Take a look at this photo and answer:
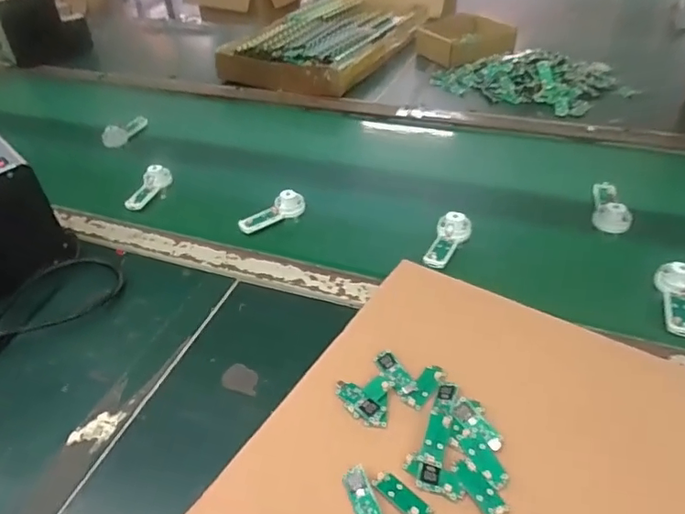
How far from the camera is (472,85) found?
992 millimetres

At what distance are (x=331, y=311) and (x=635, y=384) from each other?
29.1 cm

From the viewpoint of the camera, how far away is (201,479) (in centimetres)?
43.8

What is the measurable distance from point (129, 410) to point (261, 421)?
0.428 feet

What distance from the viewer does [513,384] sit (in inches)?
18.98

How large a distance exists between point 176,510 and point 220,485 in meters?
0.04

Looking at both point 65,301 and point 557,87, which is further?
point 557,87

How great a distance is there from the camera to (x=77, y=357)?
53.4cm

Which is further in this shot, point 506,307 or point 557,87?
point 557,87

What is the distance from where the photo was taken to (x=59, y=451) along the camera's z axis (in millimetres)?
460

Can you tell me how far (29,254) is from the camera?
2.009 feet

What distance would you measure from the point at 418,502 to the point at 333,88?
74.8 centimetres

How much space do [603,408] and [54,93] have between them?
4.031 ft

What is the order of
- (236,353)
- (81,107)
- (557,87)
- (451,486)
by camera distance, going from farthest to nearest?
1. (81,107)
2. (557,87)
3. (236,353)
4. (451,486)

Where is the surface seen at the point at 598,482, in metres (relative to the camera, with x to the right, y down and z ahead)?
(0.202, 0.178, 0.420)

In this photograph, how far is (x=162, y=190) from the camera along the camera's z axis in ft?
2.56

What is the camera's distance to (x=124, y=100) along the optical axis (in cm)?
109.2

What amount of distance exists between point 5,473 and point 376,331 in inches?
14.04

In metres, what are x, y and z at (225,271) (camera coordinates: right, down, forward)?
(-0.140, 0.018, 0.627)

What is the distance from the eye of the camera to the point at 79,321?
57.6 centimetres

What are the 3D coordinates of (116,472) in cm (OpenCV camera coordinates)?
(-19.4, 18.5, 44.5)

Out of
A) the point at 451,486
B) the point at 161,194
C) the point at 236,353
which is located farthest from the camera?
the point at 161,194

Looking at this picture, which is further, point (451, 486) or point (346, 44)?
point (346, 44)
